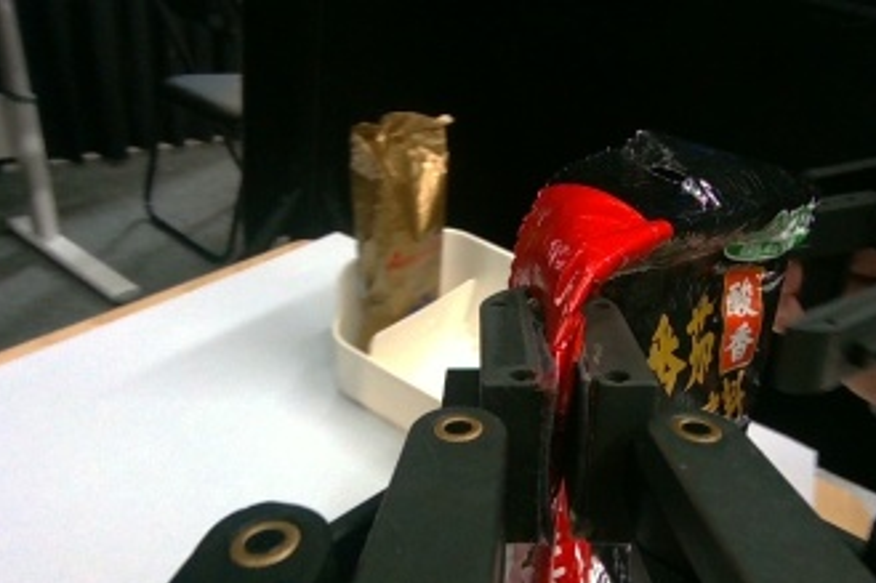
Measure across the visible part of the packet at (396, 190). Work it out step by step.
Physical size ≈ 13.8 cm
Edge pixels: (389, 322), (401, 112)
Size in pixels = √((401 - 389)² + (322 - 112)²) = 210 px
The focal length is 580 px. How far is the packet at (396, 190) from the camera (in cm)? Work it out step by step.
Distance = focal length · physical size / size in pixels = 580 · 13.8 / 210 = 38.1 cm
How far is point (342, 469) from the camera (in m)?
0.35
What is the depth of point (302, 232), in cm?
147.9
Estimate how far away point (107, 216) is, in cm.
176.3
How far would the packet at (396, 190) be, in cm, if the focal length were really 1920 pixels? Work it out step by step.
Distance = focal length · physical size / size in pixels = 1920 · 13.8 / 210 = 126.2 cm
